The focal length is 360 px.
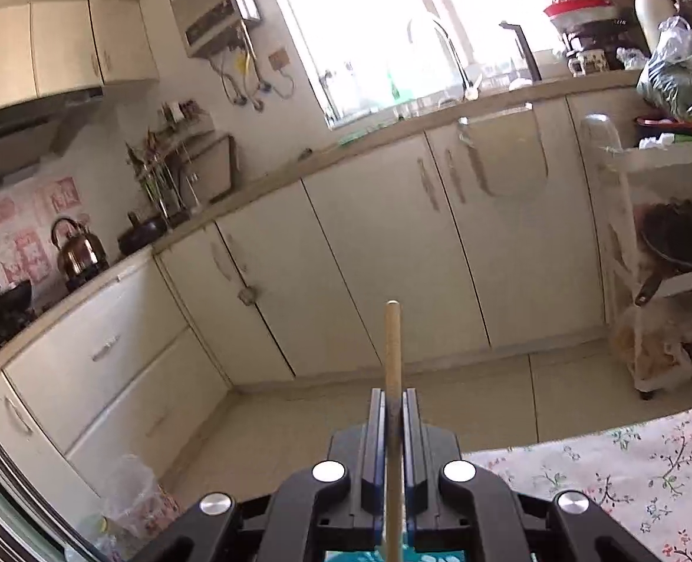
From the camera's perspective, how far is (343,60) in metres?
1.379

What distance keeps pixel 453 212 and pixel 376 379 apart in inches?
26.11

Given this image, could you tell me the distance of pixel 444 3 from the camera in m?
1.153

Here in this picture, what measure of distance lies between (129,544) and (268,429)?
0.687 meters

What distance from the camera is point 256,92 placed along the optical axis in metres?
1.487

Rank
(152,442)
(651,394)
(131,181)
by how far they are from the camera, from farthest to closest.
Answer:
(131,181), (152,442), (651,394)

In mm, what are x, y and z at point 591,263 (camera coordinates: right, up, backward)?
(674, 62, -840)

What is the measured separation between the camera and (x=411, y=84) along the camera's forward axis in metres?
1.332

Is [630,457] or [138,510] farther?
[138,510]

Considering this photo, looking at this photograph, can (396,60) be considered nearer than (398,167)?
No

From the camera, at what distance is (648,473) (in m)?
0.203

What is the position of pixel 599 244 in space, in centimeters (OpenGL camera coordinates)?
(68.0, 11.5, -81.0)

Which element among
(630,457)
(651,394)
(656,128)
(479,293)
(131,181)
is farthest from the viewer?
(131,181)

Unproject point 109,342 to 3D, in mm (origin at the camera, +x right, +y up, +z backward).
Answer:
(-843, -191, -1071)

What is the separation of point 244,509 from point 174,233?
54.20 inches

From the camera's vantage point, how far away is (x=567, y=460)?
268 mm

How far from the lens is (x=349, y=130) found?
4.842 ft

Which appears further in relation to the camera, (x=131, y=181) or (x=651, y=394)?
(x=131, y=181)

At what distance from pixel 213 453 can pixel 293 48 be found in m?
1.710

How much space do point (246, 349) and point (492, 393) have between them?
94.1 cm

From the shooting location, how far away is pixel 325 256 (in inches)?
43.67

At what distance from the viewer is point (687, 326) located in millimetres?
595

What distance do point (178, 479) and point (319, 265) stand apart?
0.968 metres
